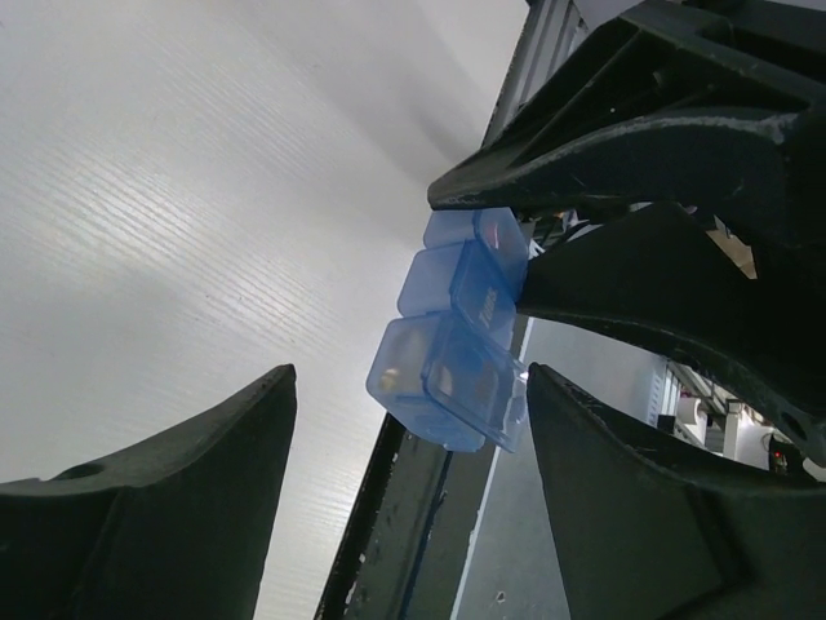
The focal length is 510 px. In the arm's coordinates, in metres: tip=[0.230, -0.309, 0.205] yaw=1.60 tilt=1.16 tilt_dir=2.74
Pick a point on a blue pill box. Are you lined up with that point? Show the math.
Blue pill box: at (443, 380)
Going straight down, the gripper lands at: (411, 373)
Offset right in the image ≈ -0.003 m
Offset up in the image ≈ -0.002 m
Image right, in the arm's axes = (cos(yaw), sin(yaw)) = (cos(1.60), sin(1.60)) = (-0.029, 1.000)
Image up, in the arm's axes = (-sin(yaw), cos(yaw)) = (-1.000, -0.029)
Move = offset right × image right + offset up × image up = -0.003 × (-0.029, 1.000) + (-0.002) × (-1.000, -0.029) = (0.002, -0.003) m
Goal = tip + move = (0.230, -0.309) + (0.002, -0.003) = (0.232, -0.312) m
Length of the move = √(0.002² + (-0.003)²) = 0.004 m
Lined up (within 0.02 m)? 0.004 < 0.02, so yes
